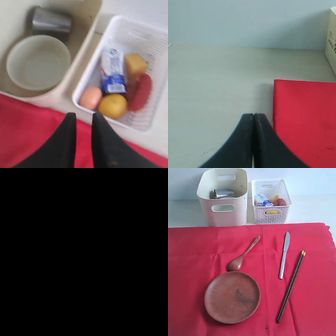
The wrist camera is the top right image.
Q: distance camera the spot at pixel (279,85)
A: 42.9 cm
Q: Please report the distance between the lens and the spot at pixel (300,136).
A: 33.5 cm
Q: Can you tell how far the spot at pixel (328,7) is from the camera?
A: 57.5 cm
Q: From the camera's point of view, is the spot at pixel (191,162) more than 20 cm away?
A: yes
